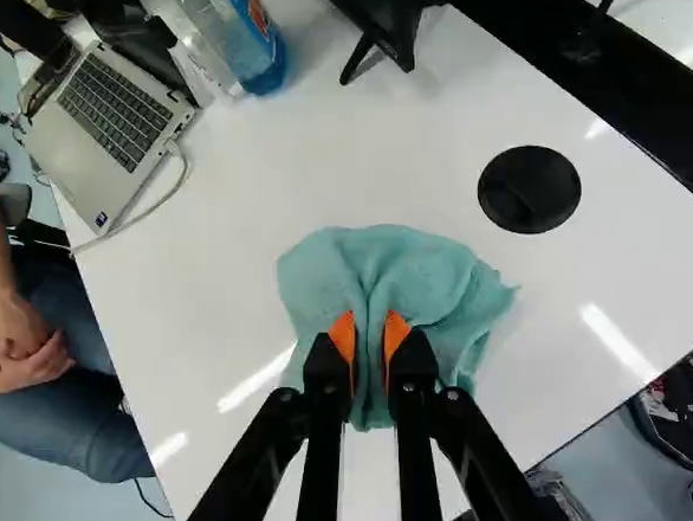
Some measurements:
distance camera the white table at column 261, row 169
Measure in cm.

35.8 centimetres

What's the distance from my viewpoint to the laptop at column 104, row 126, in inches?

17.7 inches

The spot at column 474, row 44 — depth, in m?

0.307 metres

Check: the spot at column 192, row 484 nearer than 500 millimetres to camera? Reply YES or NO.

YES

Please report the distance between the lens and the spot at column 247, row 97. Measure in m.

0.391 metres

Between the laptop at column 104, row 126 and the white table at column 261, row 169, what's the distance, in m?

0.289 metres

